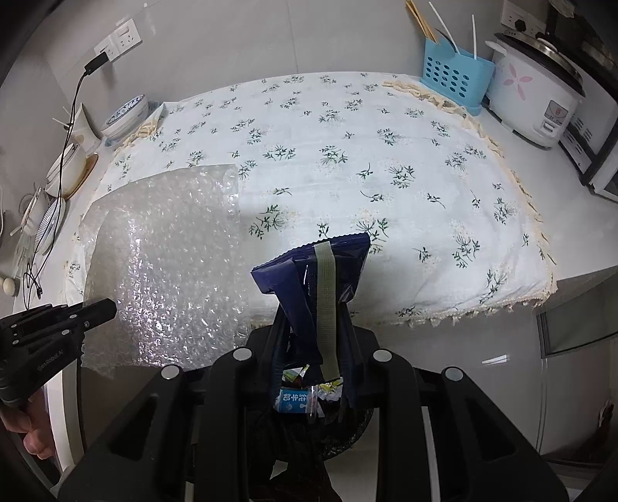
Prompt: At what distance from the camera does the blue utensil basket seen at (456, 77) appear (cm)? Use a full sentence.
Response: The blue utensil basket seen at (456, 77) appears at a camera distance of 32.5 cm.

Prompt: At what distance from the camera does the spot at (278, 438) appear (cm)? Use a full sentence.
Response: The spot at (278, 438) appears at a camera distance of 37.4 cm.

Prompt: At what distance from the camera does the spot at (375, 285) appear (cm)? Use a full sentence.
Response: The spot at (375, 285) appears at a camera distance of 22.8 cm.

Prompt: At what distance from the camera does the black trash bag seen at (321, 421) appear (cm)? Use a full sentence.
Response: The black trash bag seen at (321, 421) appears at a camera distance of 47.7 cm.

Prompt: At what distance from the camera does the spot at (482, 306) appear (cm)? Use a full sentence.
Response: The spot at (482, 306) appears at a camera distance of 22.6 cm.

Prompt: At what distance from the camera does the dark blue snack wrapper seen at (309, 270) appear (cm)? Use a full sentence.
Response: The dark blue snack wrapper seen at (309, 270) appears at a camera distance of 11.8 cm.

